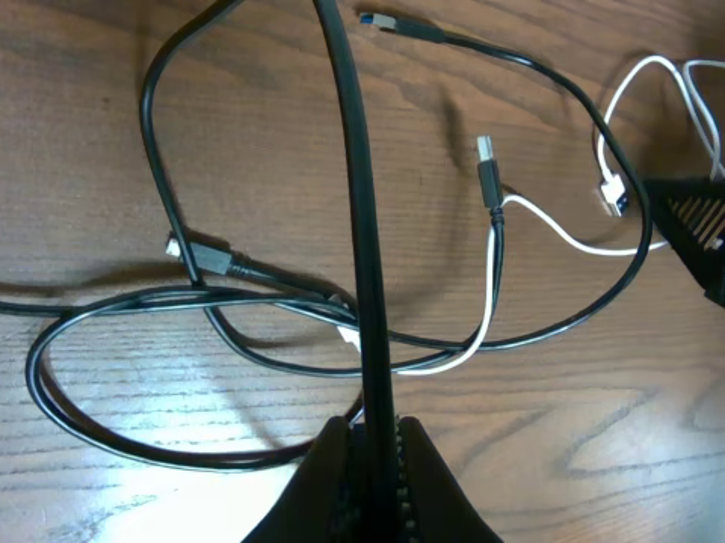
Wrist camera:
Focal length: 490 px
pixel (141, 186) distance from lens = 20.9 centimetres
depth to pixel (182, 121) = 21.1 centimetres
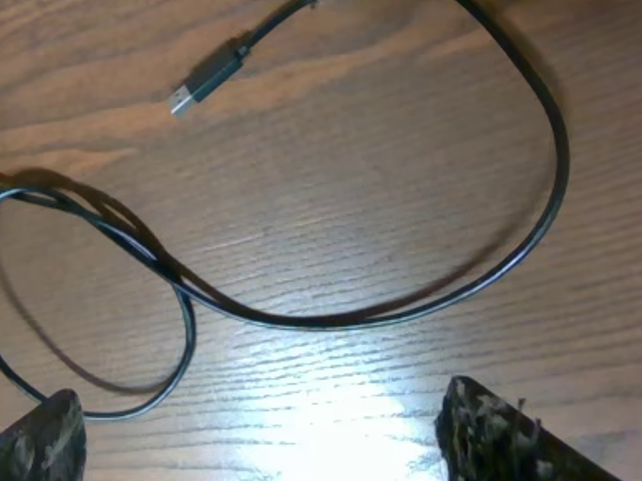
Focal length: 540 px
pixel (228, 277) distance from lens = 26.7 centimetres
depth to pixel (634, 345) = 24.9 centimetres
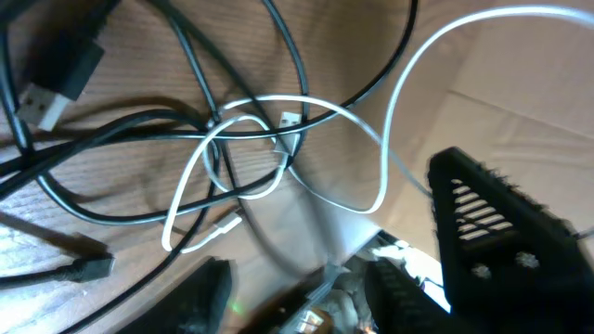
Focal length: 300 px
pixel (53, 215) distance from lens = 12.9 centimetres
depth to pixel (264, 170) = 24.4 centimetres
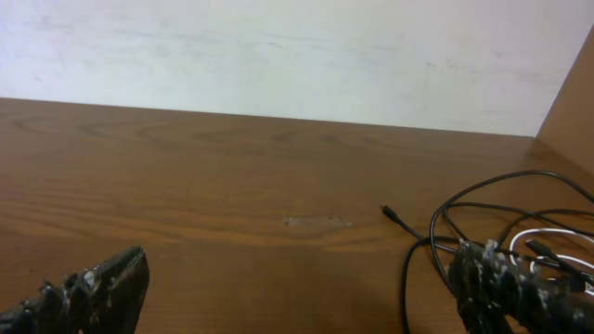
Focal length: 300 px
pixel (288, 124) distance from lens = 59.2 centimetres
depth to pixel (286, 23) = 52.7 centimetres
